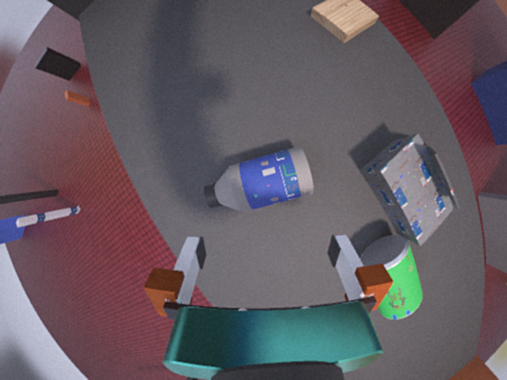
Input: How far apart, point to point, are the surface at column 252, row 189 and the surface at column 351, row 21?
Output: 299mm
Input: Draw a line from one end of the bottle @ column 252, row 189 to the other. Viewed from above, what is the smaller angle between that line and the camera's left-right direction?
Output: 16°
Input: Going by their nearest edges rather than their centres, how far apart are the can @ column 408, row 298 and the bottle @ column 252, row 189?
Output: 117mm
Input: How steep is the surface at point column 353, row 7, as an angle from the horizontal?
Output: 0°
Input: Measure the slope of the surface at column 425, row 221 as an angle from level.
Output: 0°
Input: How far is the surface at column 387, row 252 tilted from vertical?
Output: 0°
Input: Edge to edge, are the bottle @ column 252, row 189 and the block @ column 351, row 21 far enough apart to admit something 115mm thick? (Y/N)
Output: Y
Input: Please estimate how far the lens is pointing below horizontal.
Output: 82°
